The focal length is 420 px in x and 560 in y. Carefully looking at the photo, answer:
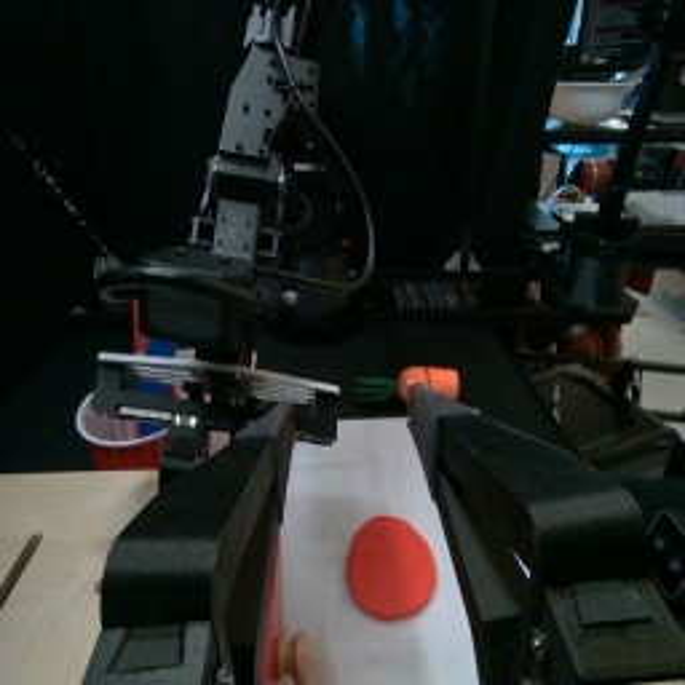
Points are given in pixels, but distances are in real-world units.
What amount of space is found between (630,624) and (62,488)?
1.196 ft

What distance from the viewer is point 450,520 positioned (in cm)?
11.6

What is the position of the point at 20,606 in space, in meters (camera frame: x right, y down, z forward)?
(-0.193, 0.118, 0.248)

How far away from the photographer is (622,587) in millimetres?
71

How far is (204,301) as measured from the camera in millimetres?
218

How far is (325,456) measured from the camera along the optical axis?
0.449 m

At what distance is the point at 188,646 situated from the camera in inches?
2.68

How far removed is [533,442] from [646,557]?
0.028m

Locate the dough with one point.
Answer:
[394, 571]

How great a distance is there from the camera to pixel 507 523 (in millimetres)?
82

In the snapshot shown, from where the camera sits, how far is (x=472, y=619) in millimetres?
105

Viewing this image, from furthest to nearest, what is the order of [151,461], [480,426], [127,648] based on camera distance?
[151,461] → [480,426] → [127,648]

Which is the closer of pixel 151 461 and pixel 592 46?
pixel 151 461

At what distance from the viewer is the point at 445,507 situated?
119 mm

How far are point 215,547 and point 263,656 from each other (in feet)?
0.138

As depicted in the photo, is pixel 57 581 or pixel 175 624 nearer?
pixel 175 624

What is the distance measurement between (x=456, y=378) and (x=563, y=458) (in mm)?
440

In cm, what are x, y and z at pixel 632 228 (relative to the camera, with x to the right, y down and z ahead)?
(44.8, -13.3, 63.9)
